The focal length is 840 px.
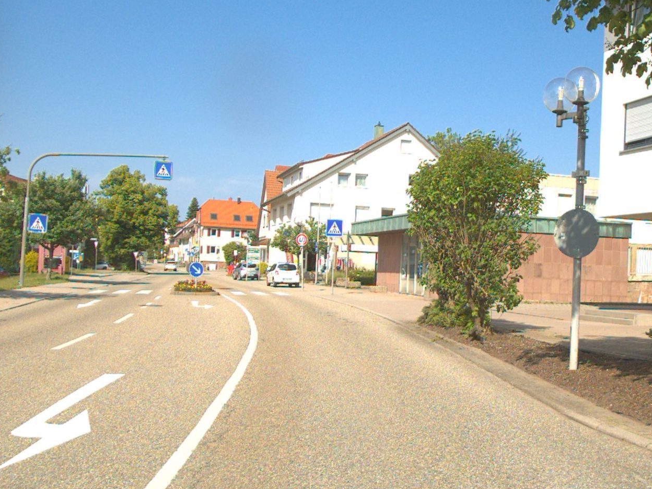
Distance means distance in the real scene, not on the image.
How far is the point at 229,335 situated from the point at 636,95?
12.5 m

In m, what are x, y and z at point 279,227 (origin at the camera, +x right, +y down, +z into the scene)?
(-4.03, -1.40, 74.96)

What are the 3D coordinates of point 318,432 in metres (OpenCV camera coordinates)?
(-0.06, 1.58, 7.44)

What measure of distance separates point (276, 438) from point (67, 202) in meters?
45.1

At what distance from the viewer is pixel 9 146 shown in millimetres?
28031

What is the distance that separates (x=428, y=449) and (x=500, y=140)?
9.41 meters

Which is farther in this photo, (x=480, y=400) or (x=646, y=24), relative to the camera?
(x=480, y=400)

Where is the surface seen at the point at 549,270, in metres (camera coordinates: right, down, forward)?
(9.33, 1.03, 34.64)

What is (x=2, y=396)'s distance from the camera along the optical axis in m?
9.14

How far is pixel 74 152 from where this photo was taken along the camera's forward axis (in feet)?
131

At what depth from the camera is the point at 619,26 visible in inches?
315

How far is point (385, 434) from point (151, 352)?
6.89 metres

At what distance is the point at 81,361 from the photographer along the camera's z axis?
12301 mm

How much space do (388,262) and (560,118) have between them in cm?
3285

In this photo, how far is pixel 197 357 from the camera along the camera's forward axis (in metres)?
12.9

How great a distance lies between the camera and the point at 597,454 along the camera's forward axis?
649 cm

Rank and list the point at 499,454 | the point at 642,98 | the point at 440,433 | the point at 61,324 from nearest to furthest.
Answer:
1. the point at 499,454
2. the point at 440,433
3. the point at 61,324
4. the point at 642,98

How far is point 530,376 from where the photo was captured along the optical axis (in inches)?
422

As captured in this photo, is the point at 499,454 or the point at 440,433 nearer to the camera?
the point at 499,454

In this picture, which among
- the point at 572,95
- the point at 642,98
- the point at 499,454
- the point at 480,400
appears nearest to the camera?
the point at 499,454

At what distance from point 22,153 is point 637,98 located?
758 inches

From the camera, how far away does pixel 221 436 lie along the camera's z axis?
7.23 meters

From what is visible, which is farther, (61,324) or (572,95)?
(61,324)
